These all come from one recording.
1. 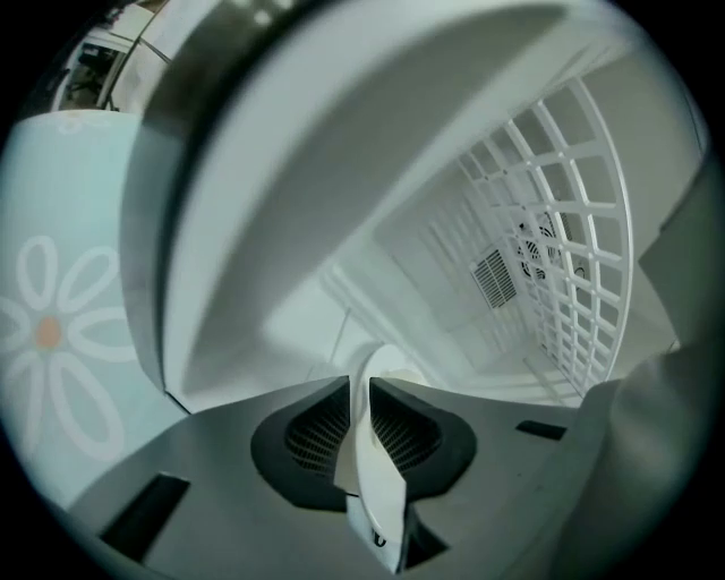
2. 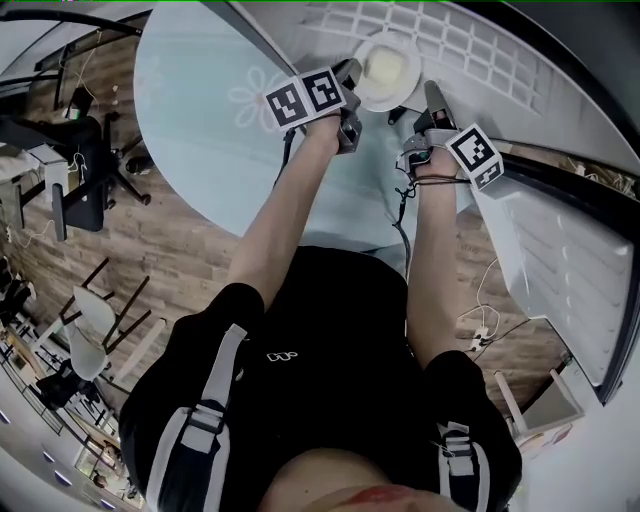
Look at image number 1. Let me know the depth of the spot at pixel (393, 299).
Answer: approximately 22.8 centimetres
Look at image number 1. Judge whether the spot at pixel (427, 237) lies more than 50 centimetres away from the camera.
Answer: no
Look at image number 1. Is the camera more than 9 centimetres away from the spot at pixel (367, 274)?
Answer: yes
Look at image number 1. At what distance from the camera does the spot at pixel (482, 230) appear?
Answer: approximately 18.5 centimetres
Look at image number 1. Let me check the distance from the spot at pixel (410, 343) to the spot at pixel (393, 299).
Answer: approximately 8.0 centimetres
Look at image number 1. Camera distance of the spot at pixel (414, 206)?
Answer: approximately 18.1 centimetres
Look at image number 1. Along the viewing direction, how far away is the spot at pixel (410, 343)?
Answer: approximately 25.1 centimetres
